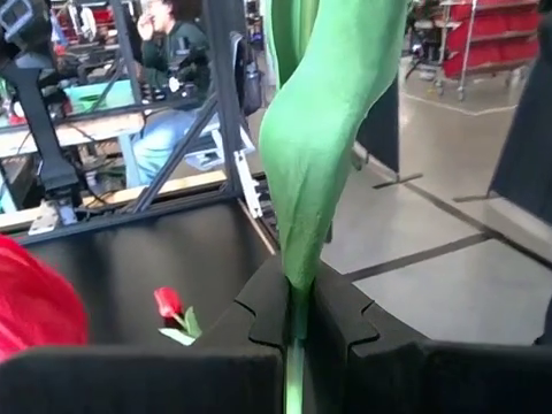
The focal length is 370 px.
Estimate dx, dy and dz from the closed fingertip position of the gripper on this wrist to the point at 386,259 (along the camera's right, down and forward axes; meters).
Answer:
(0.595, 0.264, 1.938)

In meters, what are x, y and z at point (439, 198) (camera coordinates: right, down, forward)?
(1.123, -0.059, 2.603)

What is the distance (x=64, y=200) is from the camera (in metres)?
0.738

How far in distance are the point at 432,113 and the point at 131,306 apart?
4.443m

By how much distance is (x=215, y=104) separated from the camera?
29.80 inches

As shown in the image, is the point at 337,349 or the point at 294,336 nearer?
the point at 337,349

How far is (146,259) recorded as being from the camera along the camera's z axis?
66.1cm

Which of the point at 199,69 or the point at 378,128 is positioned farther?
the point at 378,128

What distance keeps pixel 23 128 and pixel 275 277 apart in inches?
76.11

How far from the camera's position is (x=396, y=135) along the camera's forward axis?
279.8 cm

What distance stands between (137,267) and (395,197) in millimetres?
2321

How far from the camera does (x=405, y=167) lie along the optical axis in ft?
10.312

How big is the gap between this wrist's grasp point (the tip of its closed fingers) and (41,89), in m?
0.673

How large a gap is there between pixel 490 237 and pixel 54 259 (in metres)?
2.215

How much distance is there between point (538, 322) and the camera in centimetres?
160.1

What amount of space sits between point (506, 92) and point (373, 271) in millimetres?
3925

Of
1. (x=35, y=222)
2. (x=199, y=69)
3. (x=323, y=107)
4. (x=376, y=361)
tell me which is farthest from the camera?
(x=199, y=69)

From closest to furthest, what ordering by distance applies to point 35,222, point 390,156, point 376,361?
point 376,361, point 35,222, point 390,156

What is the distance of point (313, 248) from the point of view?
0.087 m

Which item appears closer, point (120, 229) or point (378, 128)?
point (120, 229)

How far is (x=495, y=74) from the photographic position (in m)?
4.929

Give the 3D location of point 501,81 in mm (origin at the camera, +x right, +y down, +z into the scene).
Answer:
(3051, -1703, 5143)

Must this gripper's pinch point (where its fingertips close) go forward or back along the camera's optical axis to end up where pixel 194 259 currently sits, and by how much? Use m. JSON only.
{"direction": "forward", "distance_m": 0.543}

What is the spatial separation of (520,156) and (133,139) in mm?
2183

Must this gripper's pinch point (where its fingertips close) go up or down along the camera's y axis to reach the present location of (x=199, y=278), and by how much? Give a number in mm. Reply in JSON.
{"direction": "down", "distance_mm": 97}

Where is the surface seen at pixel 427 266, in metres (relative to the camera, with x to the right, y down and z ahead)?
(0.785, 0.308, 1.967)

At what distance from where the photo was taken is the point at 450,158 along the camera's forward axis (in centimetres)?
322.2
